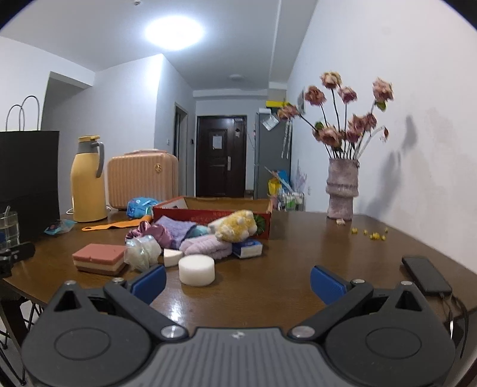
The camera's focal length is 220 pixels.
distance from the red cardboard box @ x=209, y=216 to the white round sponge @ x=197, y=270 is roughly 25.2cm
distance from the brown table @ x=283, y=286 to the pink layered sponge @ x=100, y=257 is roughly 31.8cm
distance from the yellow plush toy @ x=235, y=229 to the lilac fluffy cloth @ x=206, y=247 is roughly 6.7cm
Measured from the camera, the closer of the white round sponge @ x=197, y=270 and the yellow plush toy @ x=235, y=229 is the white round sponge.
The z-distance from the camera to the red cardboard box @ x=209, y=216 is 56.7cm.
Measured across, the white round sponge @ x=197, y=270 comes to 5.7cm.
